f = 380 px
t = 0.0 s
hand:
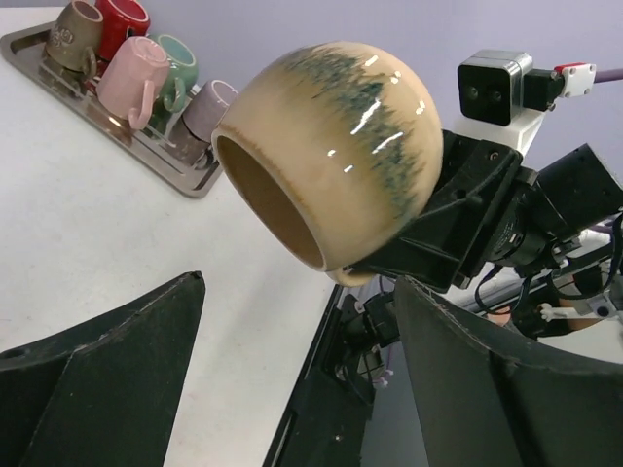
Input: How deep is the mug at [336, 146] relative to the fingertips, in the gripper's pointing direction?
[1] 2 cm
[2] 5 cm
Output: 2
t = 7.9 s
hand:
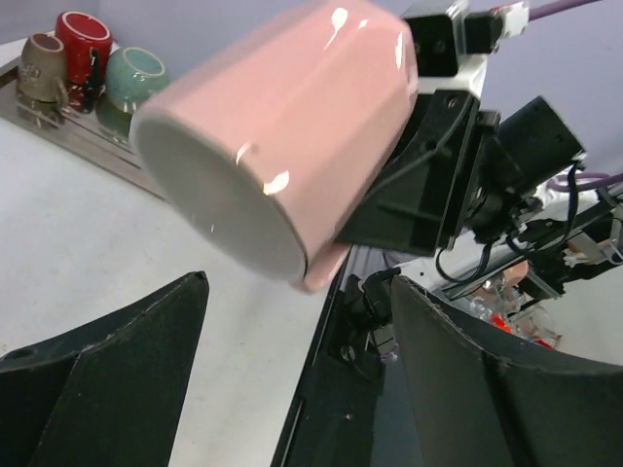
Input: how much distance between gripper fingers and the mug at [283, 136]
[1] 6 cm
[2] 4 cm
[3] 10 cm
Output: 1
